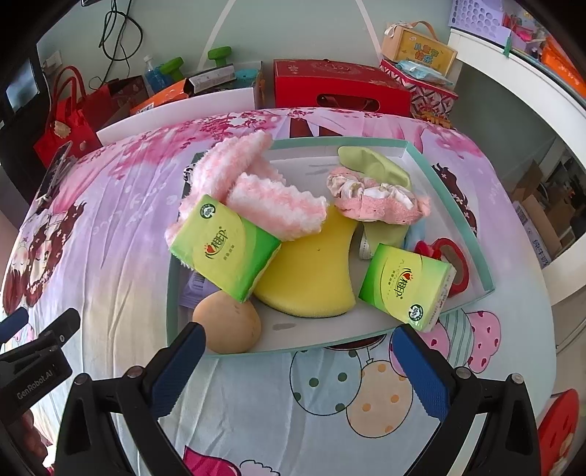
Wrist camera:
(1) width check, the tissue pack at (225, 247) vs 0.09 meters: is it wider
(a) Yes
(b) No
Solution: (b)
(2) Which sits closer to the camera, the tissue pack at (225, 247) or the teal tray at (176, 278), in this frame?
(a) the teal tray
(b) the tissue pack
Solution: (b)
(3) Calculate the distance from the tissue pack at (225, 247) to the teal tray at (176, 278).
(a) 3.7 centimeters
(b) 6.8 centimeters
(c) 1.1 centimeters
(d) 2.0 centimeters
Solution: (b)
